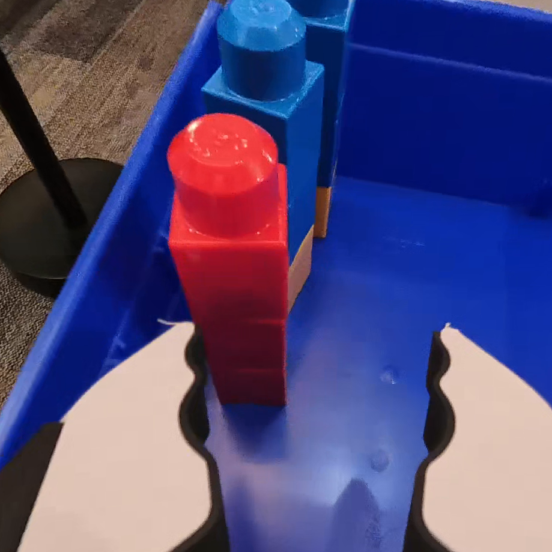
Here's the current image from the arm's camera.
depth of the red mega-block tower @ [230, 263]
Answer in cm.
approximately 14.0 cm
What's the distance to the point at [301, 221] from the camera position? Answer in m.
approximately 0.218 m
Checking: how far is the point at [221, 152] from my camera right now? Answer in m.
approximately 0.125 m
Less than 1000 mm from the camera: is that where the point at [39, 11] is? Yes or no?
no
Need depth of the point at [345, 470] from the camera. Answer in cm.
approximately 20.4 cm
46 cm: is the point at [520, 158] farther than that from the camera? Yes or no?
no
